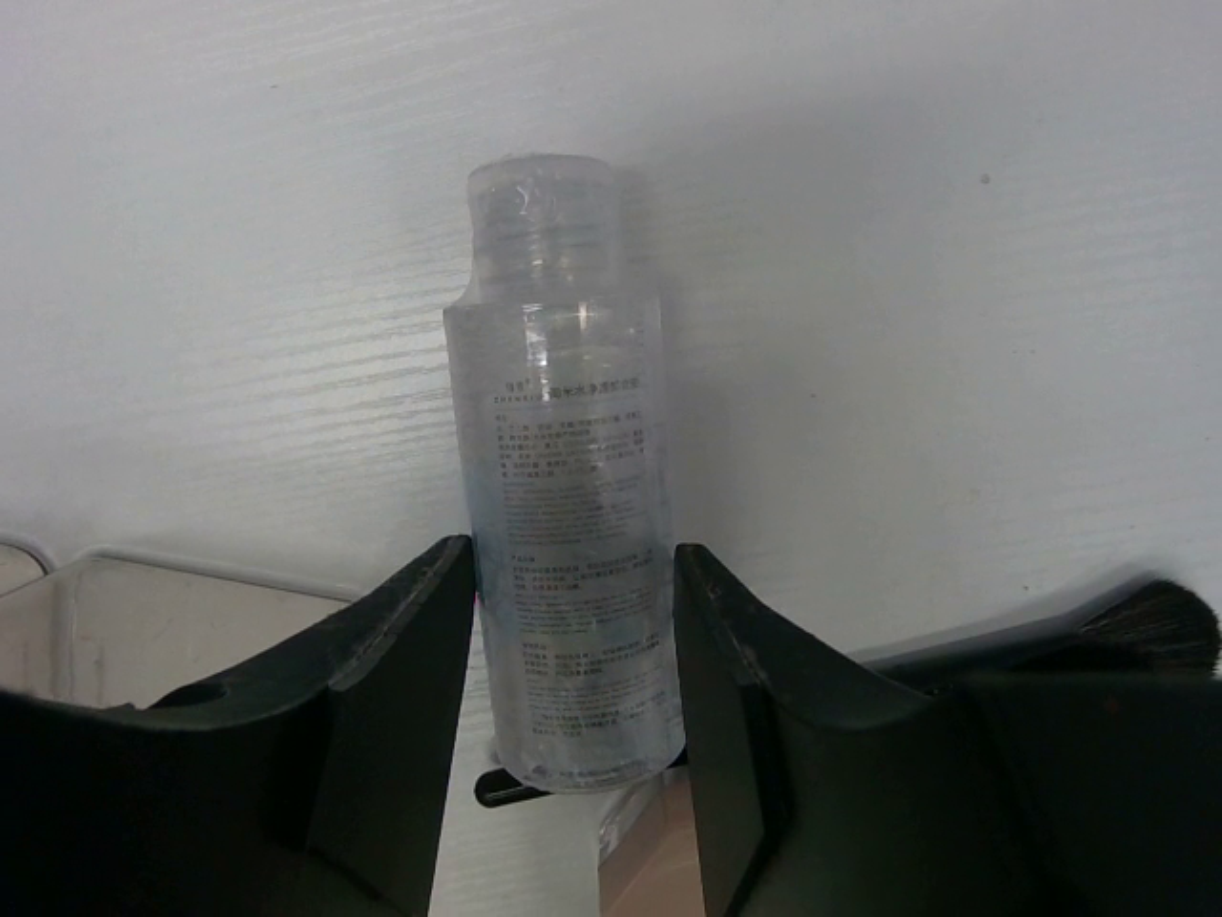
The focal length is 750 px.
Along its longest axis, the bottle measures 4 inches.
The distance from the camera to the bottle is 4 inches.
